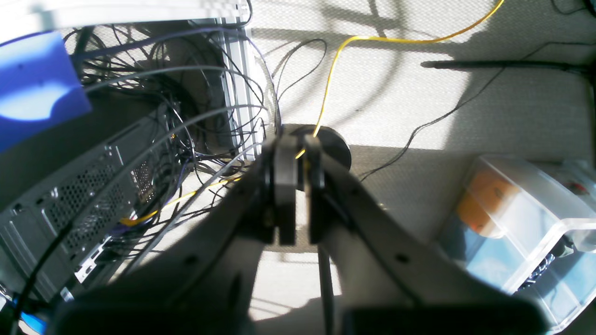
Along the optical axis, the spot at (566, 24) is offset behind the spot at (356, 206) by 19.4 in.
Between the computer case @ (70, 195) and the spot at (128, 248), the distance is 6.5 in.
From the look of it, the computer case @ (70, 195) is 13.9 in from the camera.
The vector from the spot at (69, 275) to the spot at (200, 109) has a length of 17.3 in.
A string stretched from the spot at (26, 144) to the spot at (550, 79) would measure 43.6 in.
